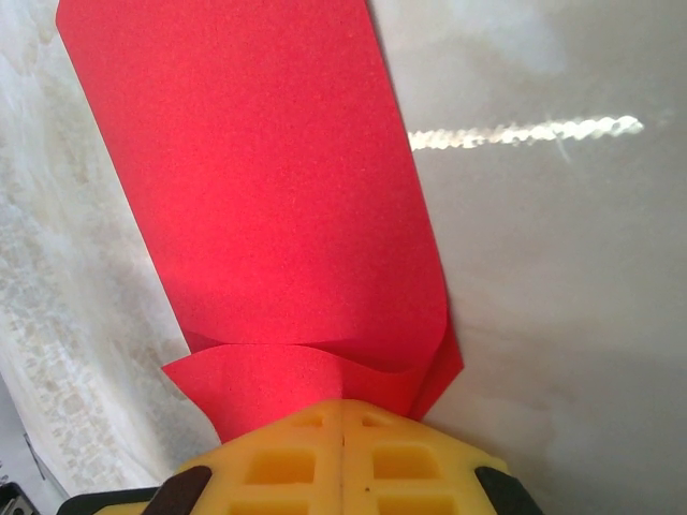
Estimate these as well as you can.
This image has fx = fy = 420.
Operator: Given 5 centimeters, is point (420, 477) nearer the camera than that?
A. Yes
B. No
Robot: B
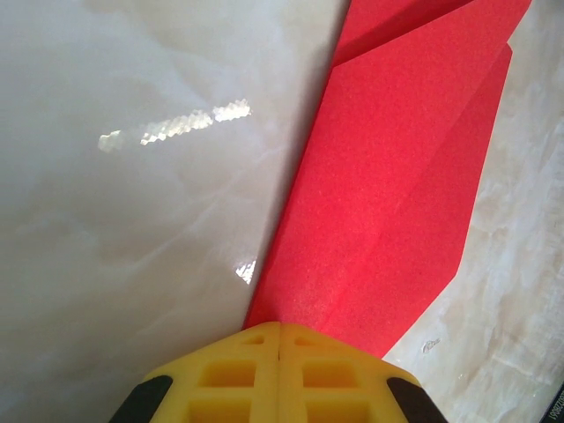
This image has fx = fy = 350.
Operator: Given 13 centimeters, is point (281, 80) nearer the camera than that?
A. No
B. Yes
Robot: B
